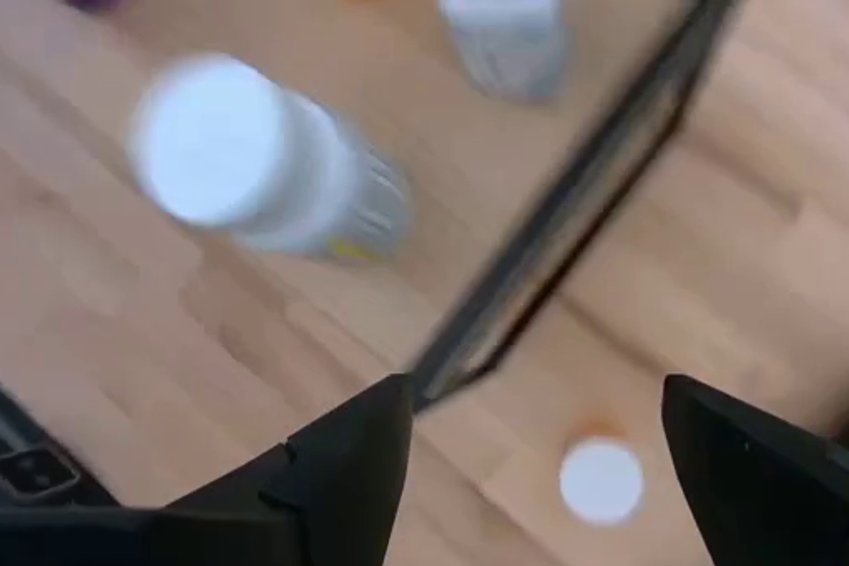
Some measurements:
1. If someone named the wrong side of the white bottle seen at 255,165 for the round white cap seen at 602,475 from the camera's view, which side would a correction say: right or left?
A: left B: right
B: right
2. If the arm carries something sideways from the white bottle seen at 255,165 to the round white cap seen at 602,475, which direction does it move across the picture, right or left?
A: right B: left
A: right
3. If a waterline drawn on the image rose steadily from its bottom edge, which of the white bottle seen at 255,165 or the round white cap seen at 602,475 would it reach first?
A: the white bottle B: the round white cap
B: the round white cap
